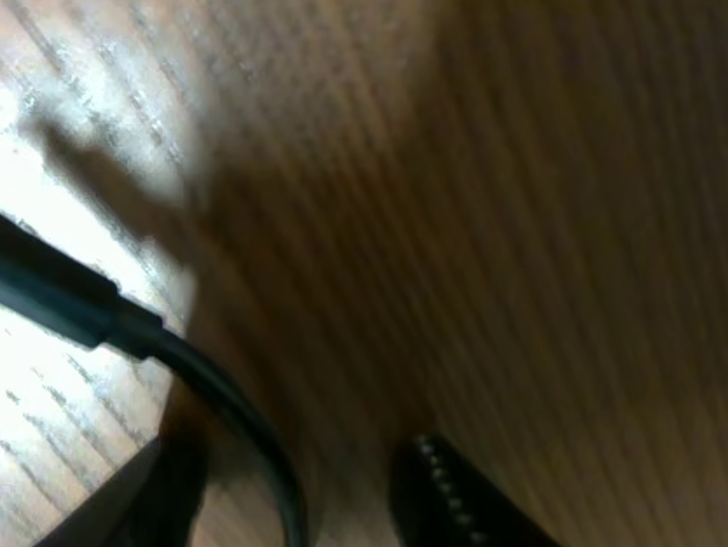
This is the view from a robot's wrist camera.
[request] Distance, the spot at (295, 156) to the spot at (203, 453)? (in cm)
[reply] 5.3 centimeters
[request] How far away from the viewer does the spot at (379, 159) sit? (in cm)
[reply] 7.6 centimeters
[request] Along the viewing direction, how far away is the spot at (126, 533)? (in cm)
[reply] 6.5 centimeters
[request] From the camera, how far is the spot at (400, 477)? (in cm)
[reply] 10.0 centimeters
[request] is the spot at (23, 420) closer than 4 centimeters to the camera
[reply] no
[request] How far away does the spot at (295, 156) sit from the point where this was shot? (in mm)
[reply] 74 millimeters
